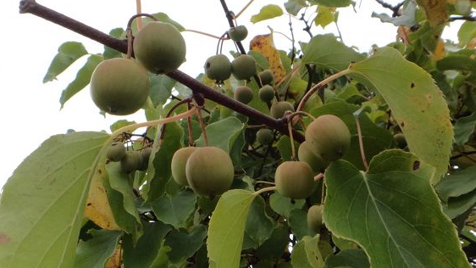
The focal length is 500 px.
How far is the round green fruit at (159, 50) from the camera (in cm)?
20.3
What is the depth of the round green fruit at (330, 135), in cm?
22.7
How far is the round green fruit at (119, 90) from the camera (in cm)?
19.7
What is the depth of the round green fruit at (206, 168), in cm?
23.0
